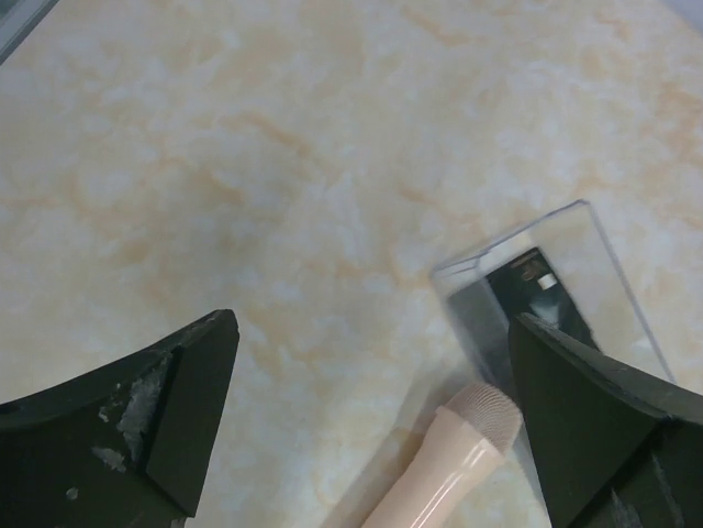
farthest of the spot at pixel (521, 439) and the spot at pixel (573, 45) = spot at pixel (573, 45)
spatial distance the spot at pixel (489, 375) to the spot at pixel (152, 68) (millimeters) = 290
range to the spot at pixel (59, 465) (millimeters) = 68
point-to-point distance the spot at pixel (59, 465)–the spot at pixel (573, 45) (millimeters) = 450
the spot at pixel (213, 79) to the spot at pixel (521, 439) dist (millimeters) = 313
